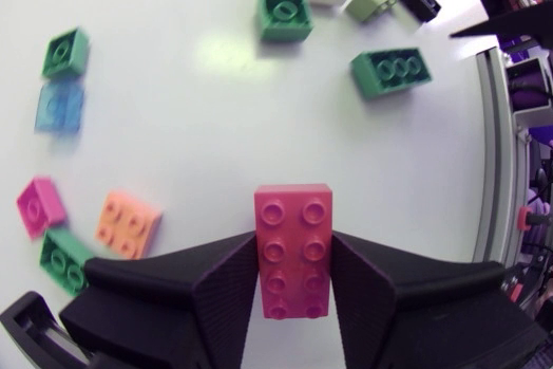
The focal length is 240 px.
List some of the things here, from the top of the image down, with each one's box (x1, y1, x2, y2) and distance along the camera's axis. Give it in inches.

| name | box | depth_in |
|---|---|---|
| green toy brick | [258, 0, 313, 41] | 5.2 |
| green toy brick | [351, 49, 432, 98] | 5.9 |
| pink toy brick | [254, 184, 332, 319] | 3.6 |
| pink toy brick | [96, 191, 161, 259] | 4.0 |

